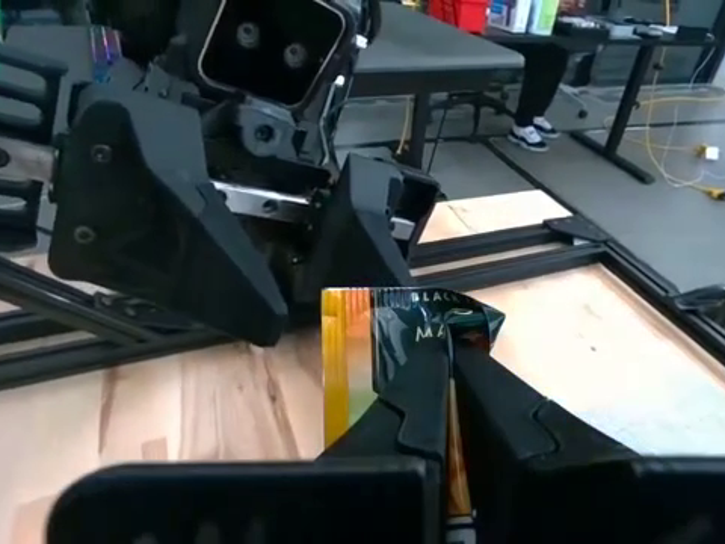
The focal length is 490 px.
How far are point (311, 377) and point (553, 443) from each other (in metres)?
0.368

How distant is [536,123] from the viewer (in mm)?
3282

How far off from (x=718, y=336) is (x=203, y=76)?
1.685 feet

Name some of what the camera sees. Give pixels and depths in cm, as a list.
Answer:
- yellow-orange tea packet [375,355]: 10.7 cm

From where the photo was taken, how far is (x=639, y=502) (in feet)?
0.109

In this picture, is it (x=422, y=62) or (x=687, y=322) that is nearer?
(x=687, y=322)

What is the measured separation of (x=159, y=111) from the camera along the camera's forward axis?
0.452 ft

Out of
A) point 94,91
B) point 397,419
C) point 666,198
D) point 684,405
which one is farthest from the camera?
point 666,198

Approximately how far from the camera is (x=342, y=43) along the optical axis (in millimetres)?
182

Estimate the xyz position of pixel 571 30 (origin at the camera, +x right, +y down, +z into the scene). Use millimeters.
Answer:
(944, -1088, 2111)

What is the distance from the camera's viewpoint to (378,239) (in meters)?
0.160

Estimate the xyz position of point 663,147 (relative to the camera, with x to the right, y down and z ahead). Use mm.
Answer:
(2187, -907, 3334)

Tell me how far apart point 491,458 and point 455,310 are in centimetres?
4.4

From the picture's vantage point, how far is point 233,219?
0.417 feet

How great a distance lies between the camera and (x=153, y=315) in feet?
1.405

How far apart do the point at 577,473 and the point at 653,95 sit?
209.55 inches

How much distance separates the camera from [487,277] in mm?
523

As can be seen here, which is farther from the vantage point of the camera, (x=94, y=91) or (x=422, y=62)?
(x=422, y=62)
